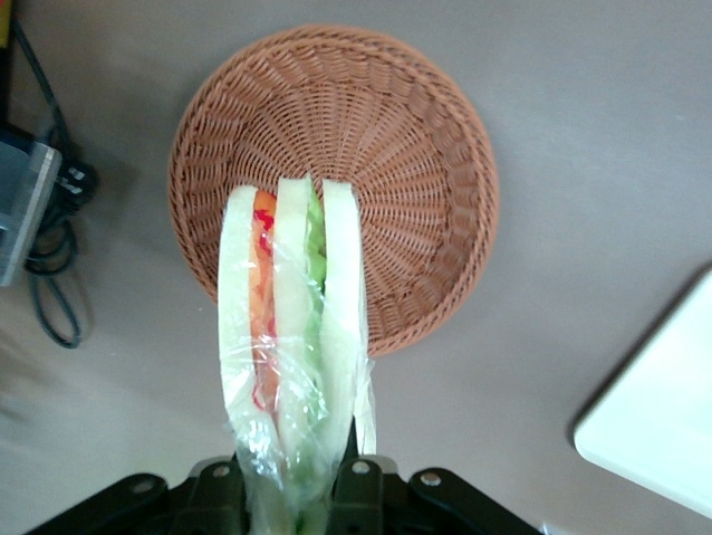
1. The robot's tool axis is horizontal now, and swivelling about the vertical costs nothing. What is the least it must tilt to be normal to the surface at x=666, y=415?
about 90 deg
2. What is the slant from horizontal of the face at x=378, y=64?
about 60 deg
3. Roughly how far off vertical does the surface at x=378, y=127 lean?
about 89 deg
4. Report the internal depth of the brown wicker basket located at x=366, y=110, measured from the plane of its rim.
about 0.047 m
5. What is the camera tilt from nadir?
about 21 deg
